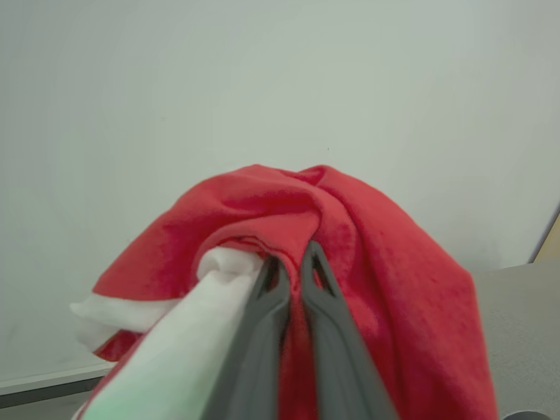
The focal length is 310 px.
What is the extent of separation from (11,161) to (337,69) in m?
0.619

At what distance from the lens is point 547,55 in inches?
37.45

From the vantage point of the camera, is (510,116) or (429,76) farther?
(510,116)

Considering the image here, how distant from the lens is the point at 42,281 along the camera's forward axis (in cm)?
54.8

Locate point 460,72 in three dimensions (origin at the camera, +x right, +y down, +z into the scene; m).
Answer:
(0.492, -0.375, 0.830)

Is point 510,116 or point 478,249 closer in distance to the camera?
point 510,116

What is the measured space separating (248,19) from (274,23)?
5.0cm

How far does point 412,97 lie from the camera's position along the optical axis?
0.789 meters

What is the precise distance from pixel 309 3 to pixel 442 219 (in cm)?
78.7

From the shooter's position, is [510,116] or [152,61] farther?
[510,116]

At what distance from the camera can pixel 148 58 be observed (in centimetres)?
51.4

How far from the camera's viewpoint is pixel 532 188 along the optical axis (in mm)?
1255

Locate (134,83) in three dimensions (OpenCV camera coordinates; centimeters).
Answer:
(-23.9, -20.7, 51.7)

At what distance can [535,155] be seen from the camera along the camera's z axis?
1.159 metres

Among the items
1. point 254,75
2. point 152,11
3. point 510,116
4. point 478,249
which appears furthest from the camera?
point 478,249

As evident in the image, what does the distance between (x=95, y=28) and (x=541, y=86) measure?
4.247 feet

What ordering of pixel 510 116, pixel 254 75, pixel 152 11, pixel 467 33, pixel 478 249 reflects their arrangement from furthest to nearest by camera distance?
pixel 478 249, pixel 510 116, pixel 467 33, pixel 254 75, pixel 152 11

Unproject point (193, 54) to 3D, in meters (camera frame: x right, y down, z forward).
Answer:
(-0.148, -0.267, 0.541)

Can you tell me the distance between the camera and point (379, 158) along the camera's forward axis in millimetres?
813

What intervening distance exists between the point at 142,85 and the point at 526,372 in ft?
2.586

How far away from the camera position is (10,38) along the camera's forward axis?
16.87 inches

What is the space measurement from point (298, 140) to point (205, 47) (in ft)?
0.849

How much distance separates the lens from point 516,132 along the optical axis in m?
1.039
